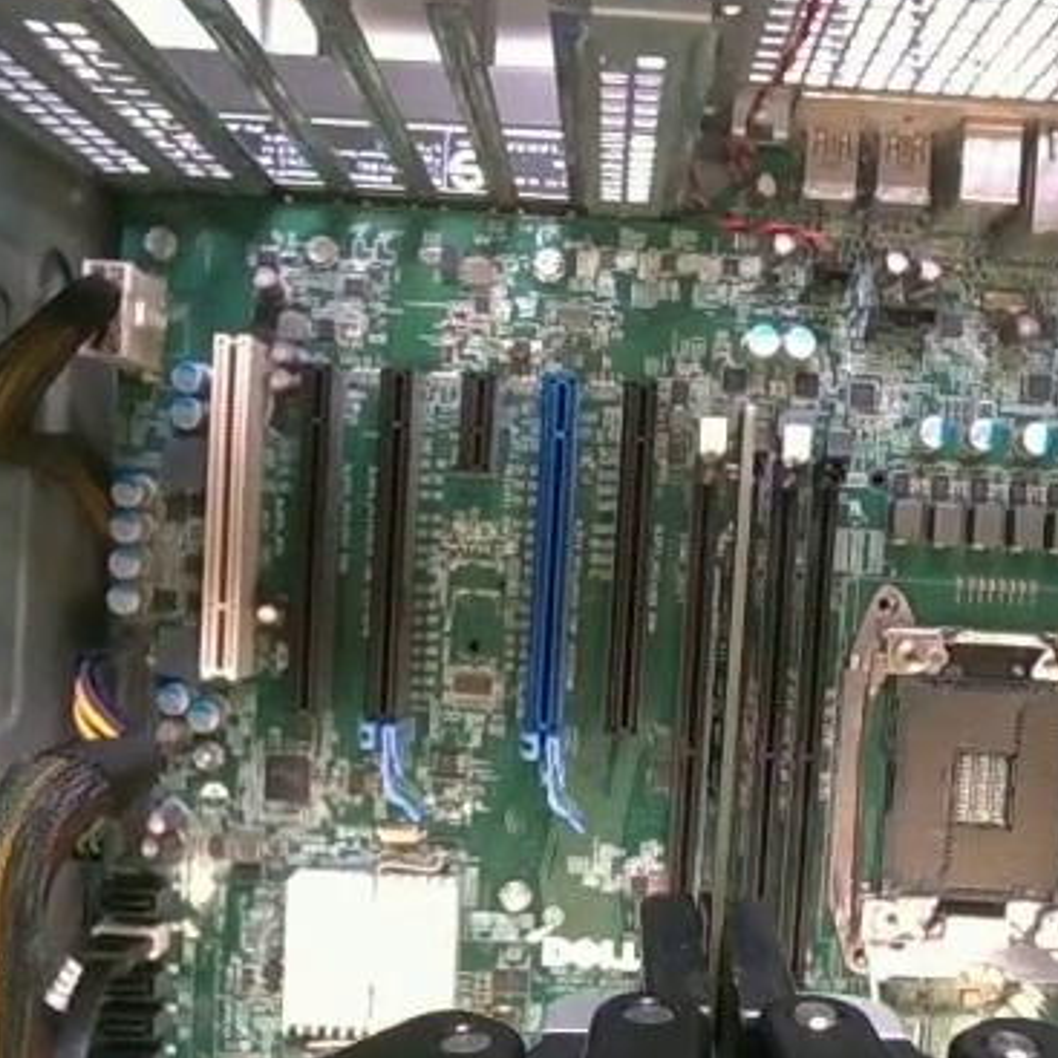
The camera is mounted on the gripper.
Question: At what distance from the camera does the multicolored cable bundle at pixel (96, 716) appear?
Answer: I'd say 25.9 cm.

